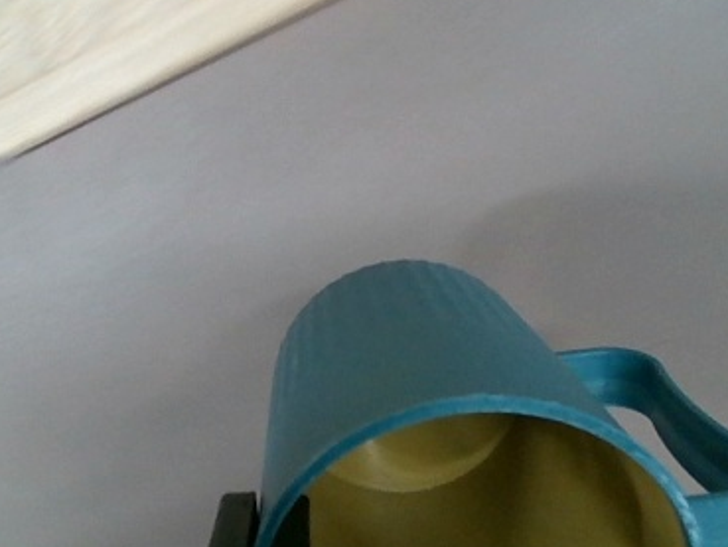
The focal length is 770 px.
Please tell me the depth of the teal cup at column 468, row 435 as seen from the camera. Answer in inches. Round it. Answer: 9in or so.
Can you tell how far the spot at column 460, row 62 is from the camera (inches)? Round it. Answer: Depth: 11in.
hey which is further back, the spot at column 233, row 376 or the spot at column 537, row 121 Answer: It's the spot at column 233, row 376.
